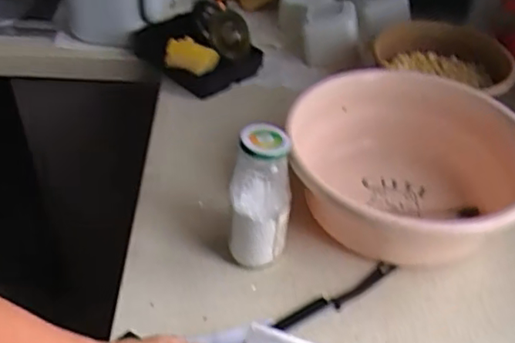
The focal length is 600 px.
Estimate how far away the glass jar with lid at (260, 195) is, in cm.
63.2
